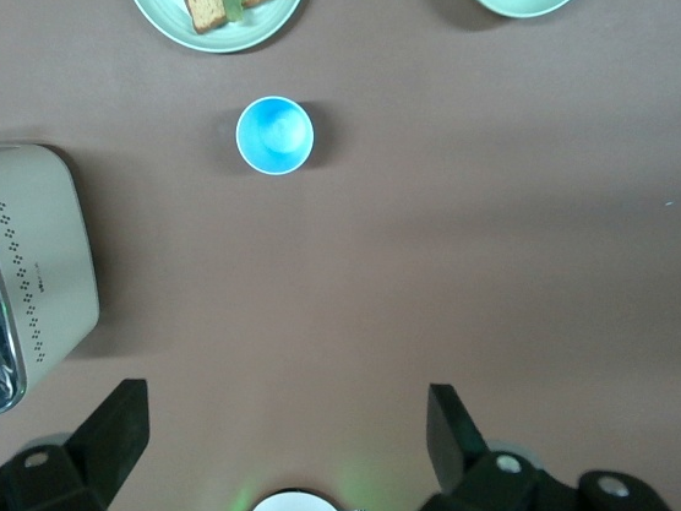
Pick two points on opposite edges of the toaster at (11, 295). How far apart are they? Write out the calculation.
Real span ≈ 27.0 cm
Edges: (11, 145), (11, 407)
Apparent span = 407 - 145 = 262 px
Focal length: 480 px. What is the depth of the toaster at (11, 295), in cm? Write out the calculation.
Distance = focal length · real span / apparent span = 480 · 27.0 / 262 = 49.5 cm
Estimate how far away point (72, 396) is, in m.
0.661
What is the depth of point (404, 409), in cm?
65.0
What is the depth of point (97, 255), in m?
0.601
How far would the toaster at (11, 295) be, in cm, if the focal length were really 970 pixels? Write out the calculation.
Distance = focal length · real span / apparent span = 970 · 27.0 / 262 = 100.0 cm
